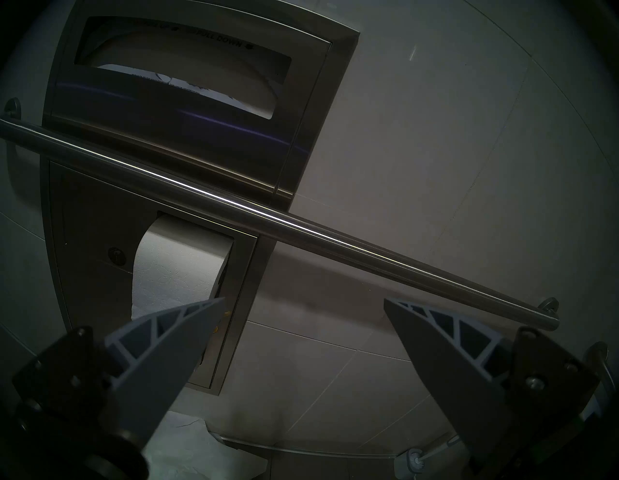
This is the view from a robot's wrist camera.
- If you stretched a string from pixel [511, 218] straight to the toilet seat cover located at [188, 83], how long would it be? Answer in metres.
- Estimated: 0.537 m.
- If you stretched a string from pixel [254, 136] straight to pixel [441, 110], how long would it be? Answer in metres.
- Estimated: 0.249 m.
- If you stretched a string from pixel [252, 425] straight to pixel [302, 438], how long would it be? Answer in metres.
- Estimated: 0.180 m.
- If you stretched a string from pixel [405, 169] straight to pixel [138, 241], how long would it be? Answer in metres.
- Estimated: 0.428 m.
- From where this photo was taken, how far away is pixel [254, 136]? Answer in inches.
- Somewhere near 11.8 in.
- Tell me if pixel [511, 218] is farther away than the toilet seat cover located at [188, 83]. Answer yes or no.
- Yes.
